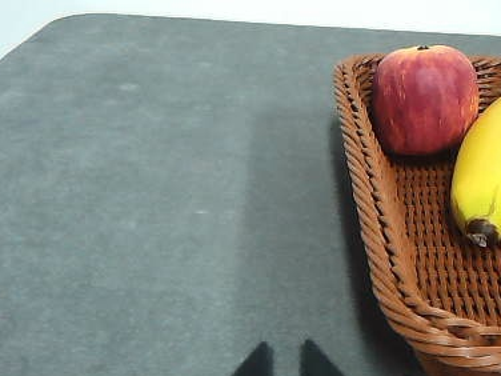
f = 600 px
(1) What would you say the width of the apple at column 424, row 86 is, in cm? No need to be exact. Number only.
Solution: 7
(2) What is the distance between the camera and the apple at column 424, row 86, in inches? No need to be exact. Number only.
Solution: 15
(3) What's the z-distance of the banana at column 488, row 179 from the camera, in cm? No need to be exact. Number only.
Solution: 33
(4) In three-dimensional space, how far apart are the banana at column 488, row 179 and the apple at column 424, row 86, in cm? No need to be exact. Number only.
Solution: 8
